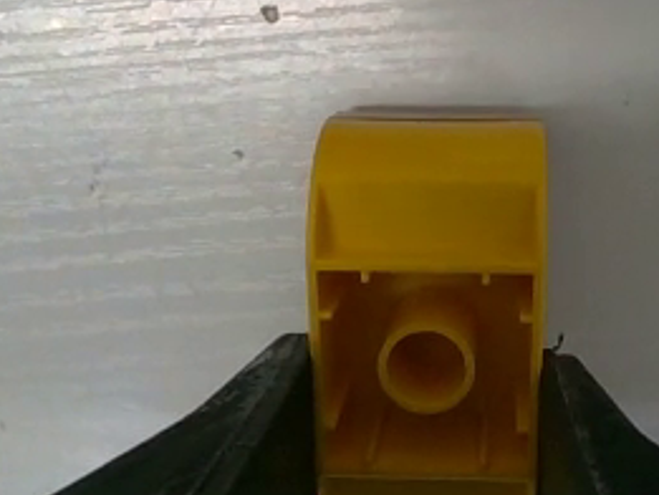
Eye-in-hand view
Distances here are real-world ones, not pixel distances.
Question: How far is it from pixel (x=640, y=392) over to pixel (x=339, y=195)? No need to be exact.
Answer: They're about 0.07 meters apart.

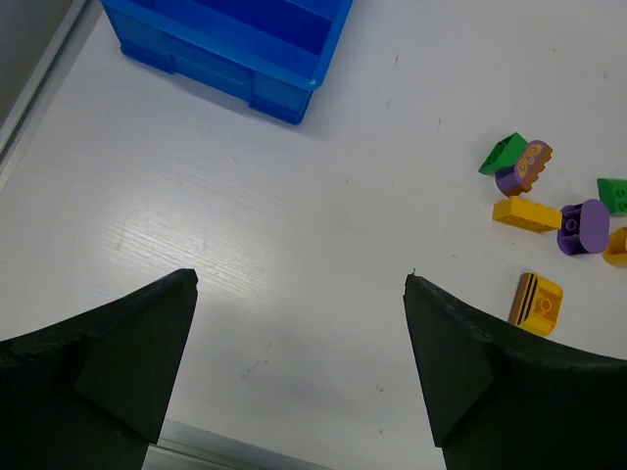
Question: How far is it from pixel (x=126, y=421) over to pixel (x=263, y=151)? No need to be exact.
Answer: They're about 0.32 meters apart.

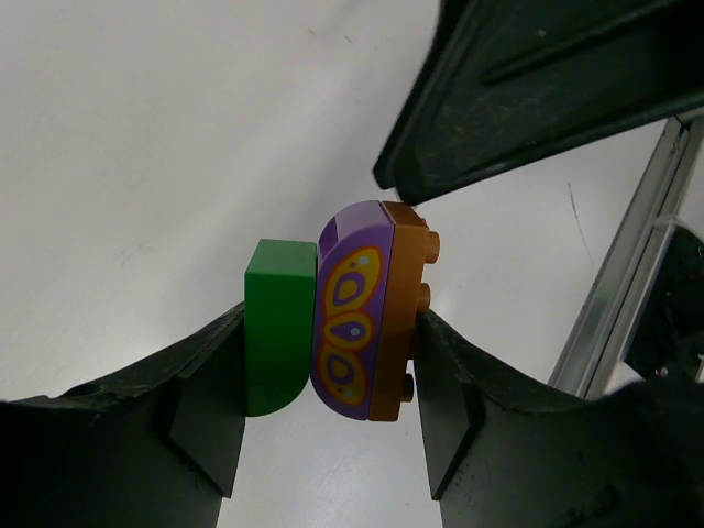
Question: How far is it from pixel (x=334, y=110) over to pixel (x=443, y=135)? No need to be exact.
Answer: They're about 0.32 meters apart.

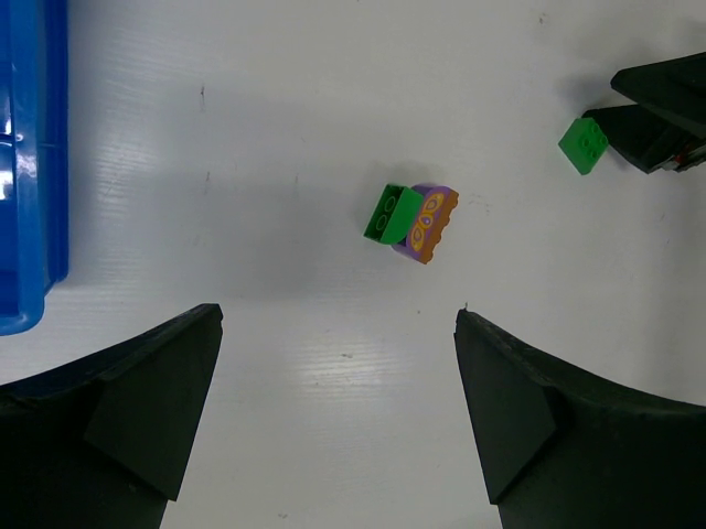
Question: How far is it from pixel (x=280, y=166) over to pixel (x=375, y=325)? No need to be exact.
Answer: They're about 0.16 meters apart.

